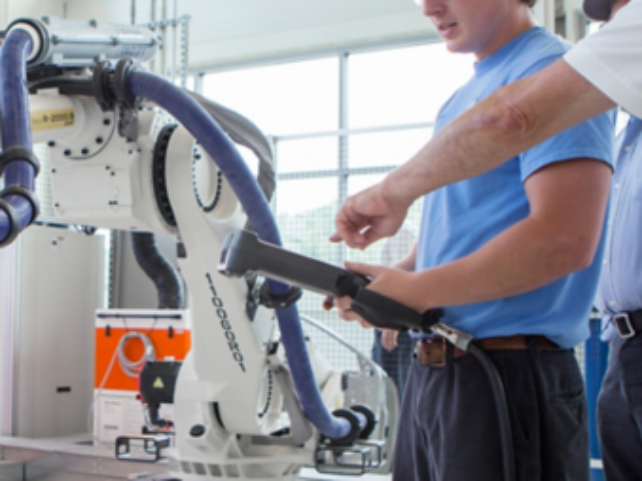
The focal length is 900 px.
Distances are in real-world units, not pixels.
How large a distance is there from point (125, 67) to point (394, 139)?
15.4 ft

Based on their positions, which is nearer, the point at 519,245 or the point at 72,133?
the point at 519,245

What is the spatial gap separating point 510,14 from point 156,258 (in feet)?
10.9

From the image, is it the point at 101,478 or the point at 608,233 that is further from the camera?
the point at 101,478

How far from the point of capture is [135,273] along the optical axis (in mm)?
8610

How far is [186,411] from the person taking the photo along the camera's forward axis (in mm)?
4260

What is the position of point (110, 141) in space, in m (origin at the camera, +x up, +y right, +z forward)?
(0.41, -0.87, 3.64)

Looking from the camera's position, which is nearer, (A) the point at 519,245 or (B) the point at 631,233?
(A) the point at 519,245

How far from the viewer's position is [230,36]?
29.9 feet

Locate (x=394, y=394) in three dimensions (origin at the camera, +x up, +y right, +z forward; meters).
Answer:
(-1.01, 0.46, 6.06)

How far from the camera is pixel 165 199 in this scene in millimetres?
3912

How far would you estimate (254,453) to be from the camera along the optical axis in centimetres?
437

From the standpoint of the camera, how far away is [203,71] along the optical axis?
9236 mm

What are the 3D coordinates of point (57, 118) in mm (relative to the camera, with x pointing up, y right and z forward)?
(493, -1053, 3507)

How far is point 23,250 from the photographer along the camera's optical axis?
7.59 meters

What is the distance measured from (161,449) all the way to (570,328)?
11.9 ft

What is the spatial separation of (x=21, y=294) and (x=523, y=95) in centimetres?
690

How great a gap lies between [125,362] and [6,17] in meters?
4.22

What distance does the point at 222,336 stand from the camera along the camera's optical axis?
4.06 metres

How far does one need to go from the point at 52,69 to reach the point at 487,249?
2.30 metres

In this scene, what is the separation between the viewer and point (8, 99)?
2687mm

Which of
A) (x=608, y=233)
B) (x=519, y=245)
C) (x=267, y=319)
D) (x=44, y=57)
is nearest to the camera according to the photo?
(x=519, y=245)

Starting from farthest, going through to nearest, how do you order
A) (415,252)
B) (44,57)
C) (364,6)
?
1. (364,6)
2. (44,57)
3. (415,252)
